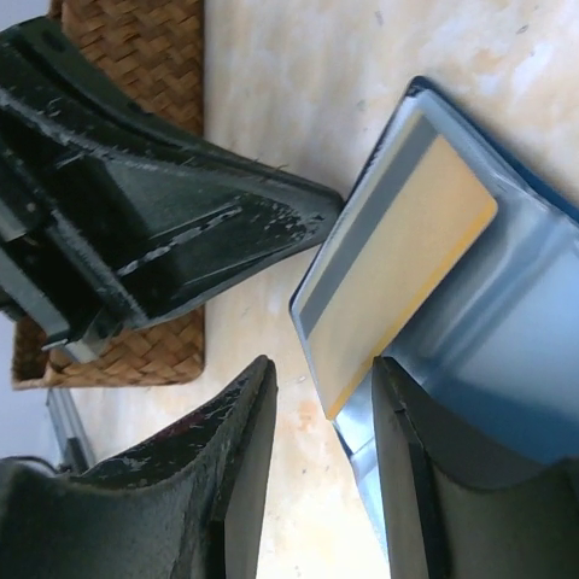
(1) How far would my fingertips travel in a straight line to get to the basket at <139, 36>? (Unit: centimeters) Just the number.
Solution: 25.6
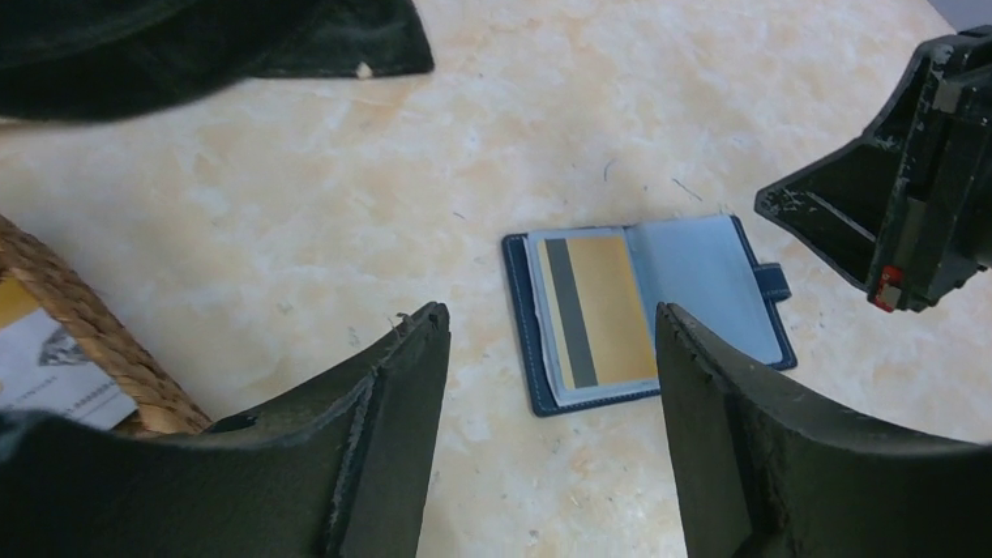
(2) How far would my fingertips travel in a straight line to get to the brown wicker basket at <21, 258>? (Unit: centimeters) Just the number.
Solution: 21.0
